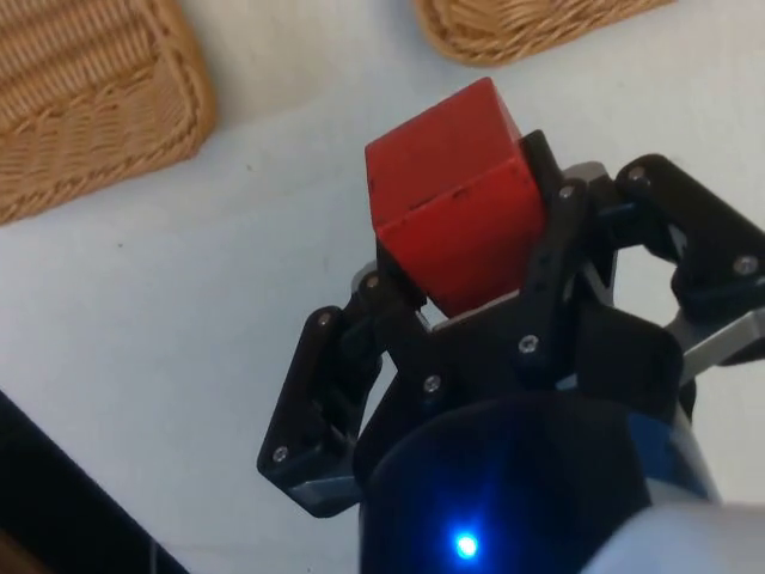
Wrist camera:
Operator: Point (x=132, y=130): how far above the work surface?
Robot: It's 1.8 inches up.
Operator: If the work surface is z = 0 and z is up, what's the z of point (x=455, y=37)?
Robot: It's 2.5 inches up.
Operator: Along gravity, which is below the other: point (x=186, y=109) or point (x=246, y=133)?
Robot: It's point (x=246, y=133).
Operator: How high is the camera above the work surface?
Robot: It's 15.7 inches up.
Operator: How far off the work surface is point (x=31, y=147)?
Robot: Its height is 1.0 inches.
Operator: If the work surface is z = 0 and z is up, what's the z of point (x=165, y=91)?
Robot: Its height is 1.5 inches.
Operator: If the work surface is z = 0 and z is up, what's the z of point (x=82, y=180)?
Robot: Its height is 2.6 inches.
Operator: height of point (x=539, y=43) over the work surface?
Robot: Its height is 2.3 inches.
